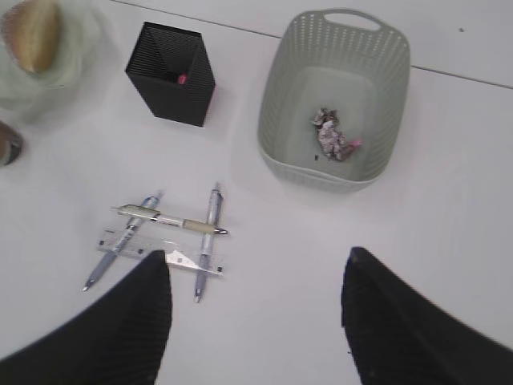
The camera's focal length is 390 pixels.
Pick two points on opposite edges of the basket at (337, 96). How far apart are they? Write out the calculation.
Real size ≈ 16.1 cm
Edges: (266, 83), (403, 115)
Apparent size = sqrt((403 - 266)^2 + (115 - 83)^2) = 141 px
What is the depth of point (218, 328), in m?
0.46
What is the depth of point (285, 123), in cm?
53.9
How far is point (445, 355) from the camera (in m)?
0.07
